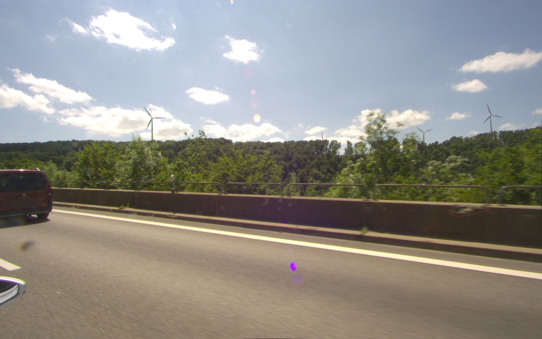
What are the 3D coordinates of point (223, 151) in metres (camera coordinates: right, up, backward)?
(-3.38, 1.59, -19.53)

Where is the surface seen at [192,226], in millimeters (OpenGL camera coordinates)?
(-2376, -1495, -8296)

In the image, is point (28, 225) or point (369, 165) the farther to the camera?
point (369, 165)

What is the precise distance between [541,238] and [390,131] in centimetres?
1611

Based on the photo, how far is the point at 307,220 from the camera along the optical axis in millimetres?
7742

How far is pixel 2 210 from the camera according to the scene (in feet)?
28.0

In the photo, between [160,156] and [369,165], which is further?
[160,156]

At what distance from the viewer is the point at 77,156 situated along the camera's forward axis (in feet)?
86.7

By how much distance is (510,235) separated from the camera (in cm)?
543

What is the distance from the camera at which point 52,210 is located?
377 inches

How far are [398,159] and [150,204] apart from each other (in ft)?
51.1

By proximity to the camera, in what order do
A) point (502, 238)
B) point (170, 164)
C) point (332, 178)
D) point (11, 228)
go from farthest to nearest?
point (170, 164)
point (332, 178)
point (11, 228)
point (502, 238)

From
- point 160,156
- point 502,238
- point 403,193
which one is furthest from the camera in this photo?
point 160,156

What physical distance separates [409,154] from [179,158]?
65.6 ft

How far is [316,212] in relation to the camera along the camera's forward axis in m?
7.64

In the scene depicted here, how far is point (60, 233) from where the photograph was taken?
757cm

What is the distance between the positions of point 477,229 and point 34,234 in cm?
1074

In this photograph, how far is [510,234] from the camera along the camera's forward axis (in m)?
5.46

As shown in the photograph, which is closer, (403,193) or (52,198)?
(52,198)

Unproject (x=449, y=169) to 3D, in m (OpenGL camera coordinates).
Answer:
(11.15, 0.31, -17.32)

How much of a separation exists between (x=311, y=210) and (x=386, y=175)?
13140 millimetres

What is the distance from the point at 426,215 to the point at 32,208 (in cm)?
1176

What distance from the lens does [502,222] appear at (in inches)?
217
